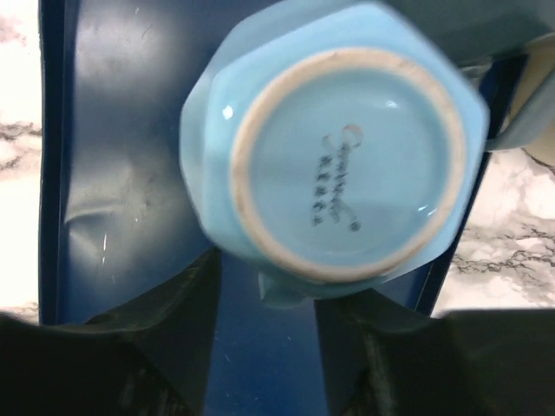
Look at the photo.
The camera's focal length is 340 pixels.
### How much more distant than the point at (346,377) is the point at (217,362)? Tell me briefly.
The gap is 0.139 m.

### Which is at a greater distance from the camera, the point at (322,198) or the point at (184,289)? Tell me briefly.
I'd go with the point at (184,289).

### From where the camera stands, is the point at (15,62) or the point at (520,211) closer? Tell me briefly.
The closer one is the point at (15,62).

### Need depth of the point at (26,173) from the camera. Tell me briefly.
That's 0.169 m.

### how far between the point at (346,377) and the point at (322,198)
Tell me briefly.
Roughly 0.039 m in a straight line.

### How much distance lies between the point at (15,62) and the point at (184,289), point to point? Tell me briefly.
roughly 0.142 m

